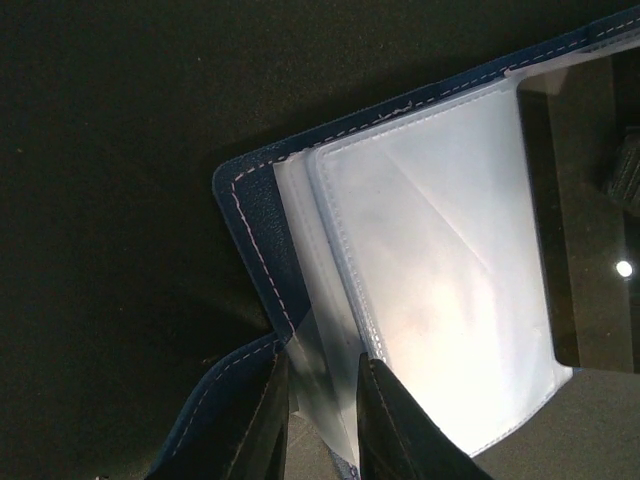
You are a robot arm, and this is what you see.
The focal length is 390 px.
| point (173,225) observed depth | 8.3 centimeters |
| camera-to-point (16,206) distance | 7.3 centimeters |
| viewer distance to point (321,31) | 8.6 centimeters |
| point (340,199) distance to camera | 8.9 centimeters |
| measured depth of point (316,412) | 9.8 centimeters |
